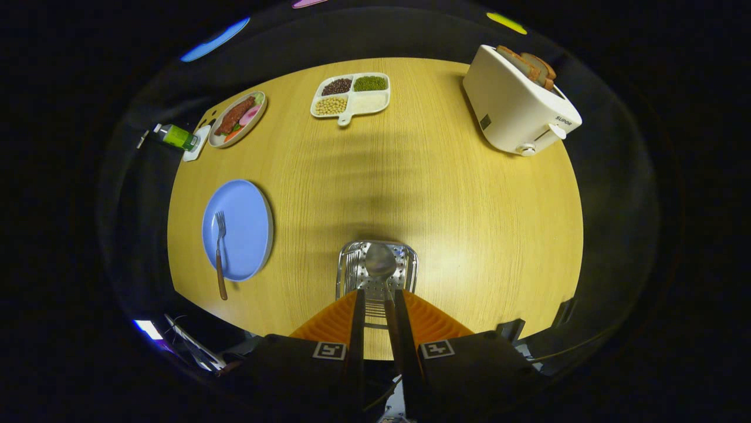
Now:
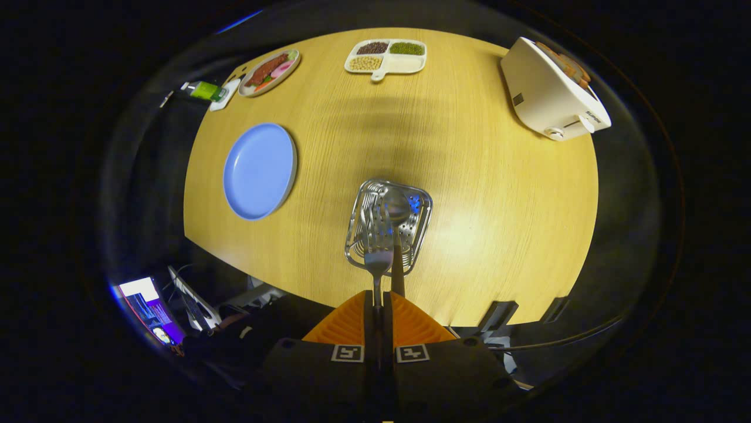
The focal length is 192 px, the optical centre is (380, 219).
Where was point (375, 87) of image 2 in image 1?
[343, 133]
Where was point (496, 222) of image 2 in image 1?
[484, 255]
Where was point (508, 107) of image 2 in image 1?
[477, 132]
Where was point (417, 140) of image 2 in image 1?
[392, 186]
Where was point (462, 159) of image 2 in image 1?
[440, 199]
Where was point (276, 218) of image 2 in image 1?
[261, 279]
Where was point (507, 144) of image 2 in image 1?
[481, 174]
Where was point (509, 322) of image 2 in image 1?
[520, 337]
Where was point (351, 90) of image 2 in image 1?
[320, 138]
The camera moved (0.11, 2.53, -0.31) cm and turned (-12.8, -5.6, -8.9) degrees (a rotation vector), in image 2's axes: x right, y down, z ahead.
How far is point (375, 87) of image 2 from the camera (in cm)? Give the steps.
Match in image 1: (343, 133)
Lens distortion: too large to triangulate
Estimated depth ~ 26.6 cm
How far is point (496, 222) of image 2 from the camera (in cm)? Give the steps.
Match in image 1: (484, 255)
Lens distortion: too large to triangulate
Estimated depth ~ 25.8 cm
